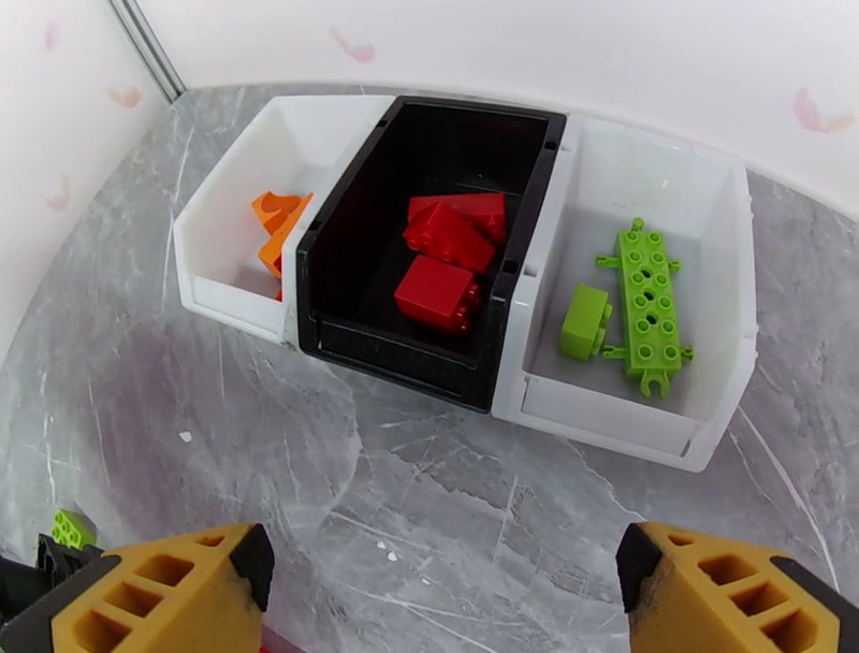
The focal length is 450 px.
(1) In a straight line, how far is the black bin at [431, 146] from the fingertips?
(A) 28.4 cm
(B) 47.7 cm
Solution: A
(2) How far does the TCP still need to travel forward to reach the level of the small green lego at [583, 330]?
(A) 15.2 cm
(B) 7.0 cm
Solution: A
(3) Before grasping the small green lego at [583, 330], should you move the gripper right?
(A) No
(B) Yes
Solution: B
